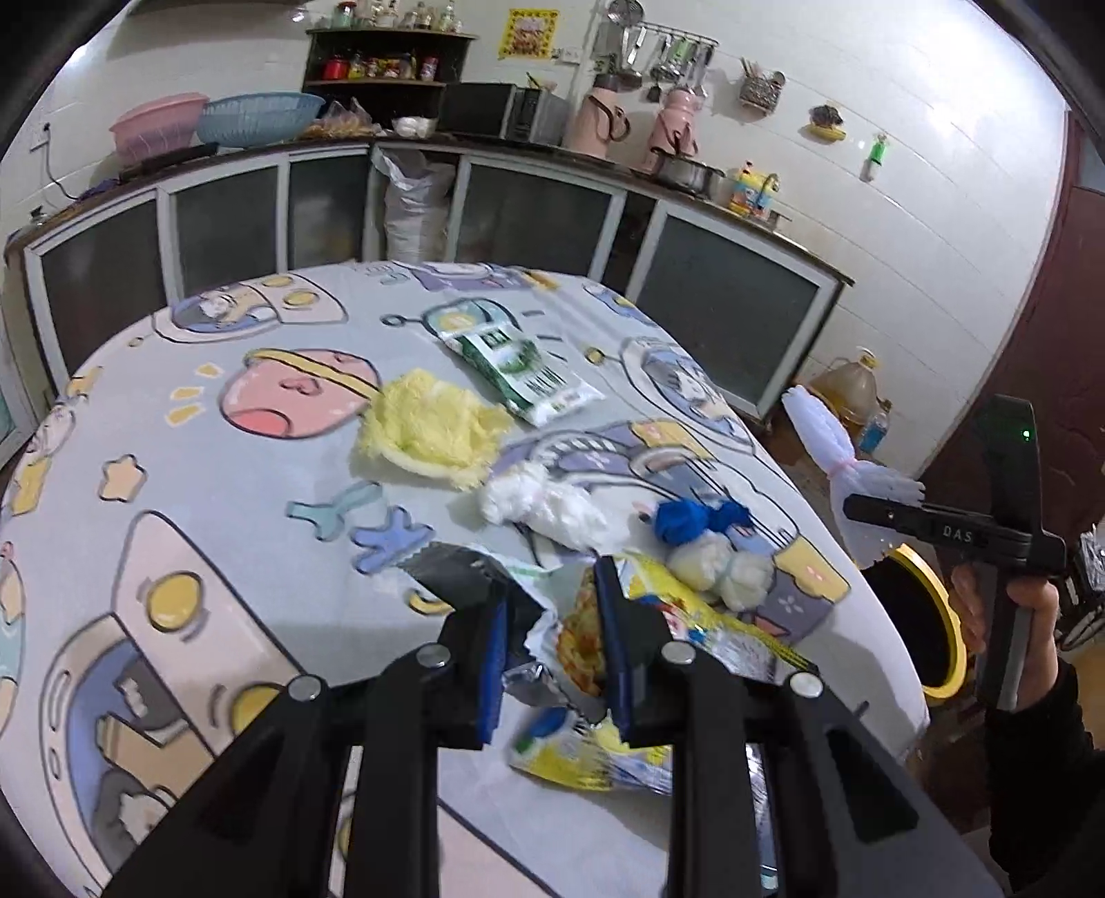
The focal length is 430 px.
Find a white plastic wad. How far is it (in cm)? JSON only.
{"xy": [546, 508], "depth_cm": 27.6}
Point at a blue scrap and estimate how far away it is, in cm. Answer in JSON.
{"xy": [691, 519], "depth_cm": 28.5}
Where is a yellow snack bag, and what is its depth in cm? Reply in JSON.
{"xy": [719, 636], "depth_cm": 23.5}
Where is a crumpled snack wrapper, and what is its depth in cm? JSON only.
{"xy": [577, 639], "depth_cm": 9.8}
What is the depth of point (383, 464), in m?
0.298
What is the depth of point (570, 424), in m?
0.389
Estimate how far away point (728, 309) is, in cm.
121.6
